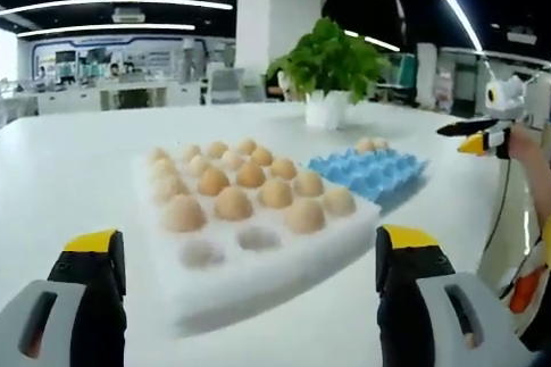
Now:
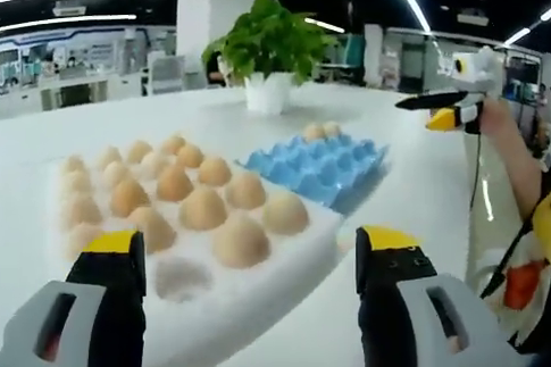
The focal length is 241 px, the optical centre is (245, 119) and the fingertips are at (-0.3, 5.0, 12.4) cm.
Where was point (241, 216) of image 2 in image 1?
[305, 200]
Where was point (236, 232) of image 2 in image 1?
[304, 209]
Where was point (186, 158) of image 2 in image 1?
[260, 157]
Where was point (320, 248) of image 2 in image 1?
[363, 229]
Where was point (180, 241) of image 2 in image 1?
[257, 214]
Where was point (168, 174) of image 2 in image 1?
[245, 168]
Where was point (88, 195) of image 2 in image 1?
[180, 178]
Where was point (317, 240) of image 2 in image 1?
[361, 223]
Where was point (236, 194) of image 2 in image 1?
[301, 186]
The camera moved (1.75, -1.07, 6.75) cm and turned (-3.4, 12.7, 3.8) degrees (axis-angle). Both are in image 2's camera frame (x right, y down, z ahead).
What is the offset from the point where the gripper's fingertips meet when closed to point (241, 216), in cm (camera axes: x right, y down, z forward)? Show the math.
In image 1: (305, 200)
Lens distortion: small
With the camera's turn undone = (305, 200) rotated by (3.4, -12.7, -3.8) degrees = (254, 180)
Shift in y = 180 - 216 = -36 px
Pixels from centre = 180 - 119 = 61 px
Depth = (focal length · move down - pixels from centre · move ahead) / shift = (241 · (-1.07) - 61 · 6.75) / (-36) = (-257.87 - 411.75) / (-36) = -669.62 / (-36) = 18.6 cm
Right of the camera ≈ -0.3 cm
Down from the camera ≈ 7.9 cm
Offset = (right, down, depth) - fingertips = (-0.3, 7.9, 18.6) - (-0.3, 5.0, 12.4) = (0.0, 2.9, 6.2) cm
Would closing now pinch that exact spot? no
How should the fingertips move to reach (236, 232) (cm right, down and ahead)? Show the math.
In image 1: (304, 209)
Lens distortion: small
With the camera's turn undone = (304, 209) rotated by (3.4, -12.7, -3.8) degrees = (254, 188)
Shift in y = 188 - 232 = -44 px
Pixels from centre = 188 - 119 = 69 px
Depth = (focal length · move down - pixels from centre · move ahead) / shift = (241 · (-1.07) - 69 · 6.75) / (-44) = (-257.87 - 465.75) / (-44) = -723.62 / (-44) = 16.4 cm
Right of the camera ≈ -0.7 cm
Down from the camera ≈ 8.3 cm
Offset = (right, down, depth) - fingertips = (-0.7, 8.3, 16.4) - (-0.3, 5.0, 12.4) = (-0.4, 3.3, 4.0) cm
Would closing now pinch that exact spot? no
